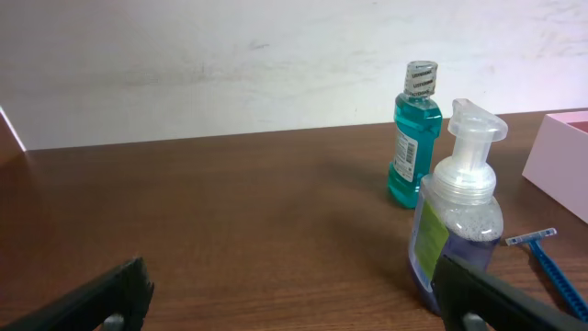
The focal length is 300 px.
Operator: How far does the camera sit from pixel column 26, row 39?
Robot: 52.9 centimeters
Operator: How far does the camera sit from pixel column 311, row 135?
Robot: 60.4 centimeters
Operator: How far does the camera sit from pixel column 457, row 136?
Robot: 22.1 centimeters
Operator: How far does the camera sit from pixel column 175, row 151?
Robot: 58.5 centimeters
Operator: How far does the camera sit from pixel column 241, row 223?
Robot: 38.1 centimeters
Operator: How far does the camera sit from pixel column 569, row 143?
Robot: 35.4 centimeters
Operator: What distance separates pixel column 253, row 278 from the camera?
Robot: 30.6 centimeters
